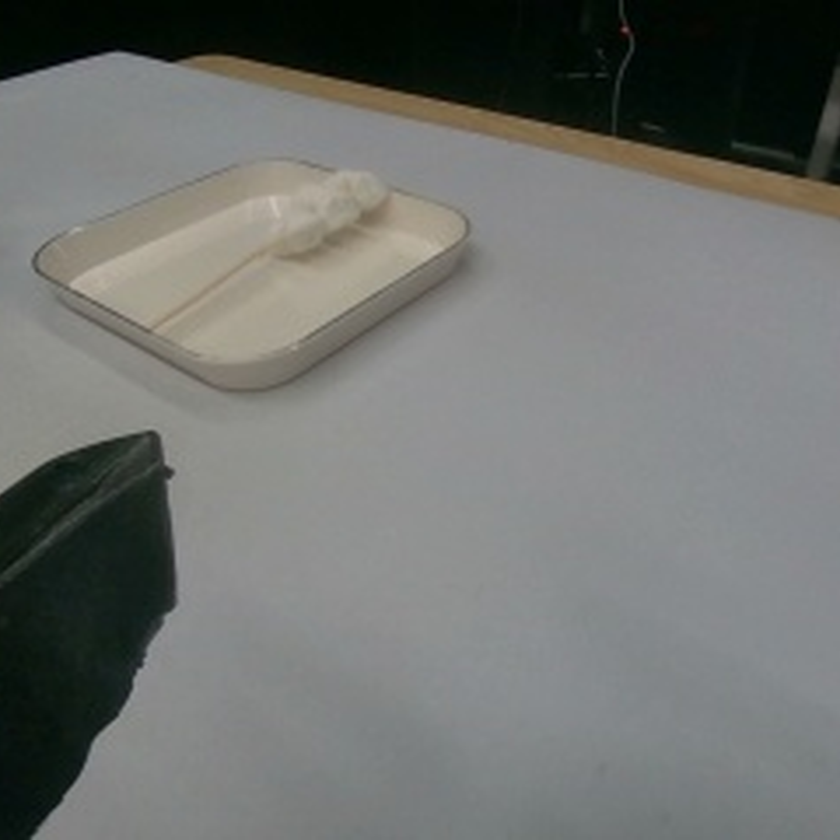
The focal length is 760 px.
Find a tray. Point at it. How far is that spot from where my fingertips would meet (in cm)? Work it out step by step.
Where the fingertips would meet: pixel (524, 463), depth: about 11.2 cm
Tray: pixel (169, 271), depth: about 34.6 cm
Forward = object depth - fingertip depth = 34.6 - 11.2 = 23.4 cm
Right of the fingertips: about -14.3 cm
Down from the fingertips: about -7.4 cm
Total distance = sqrt(forward^2 + right^2 + down^2) = sqrt(23.4^2 + (-14.3)^2 + (-7.4)^2) = 28.4 cm
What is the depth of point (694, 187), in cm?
41.9
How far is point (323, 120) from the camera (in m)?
0.510
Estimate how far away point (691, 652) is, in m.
0.193
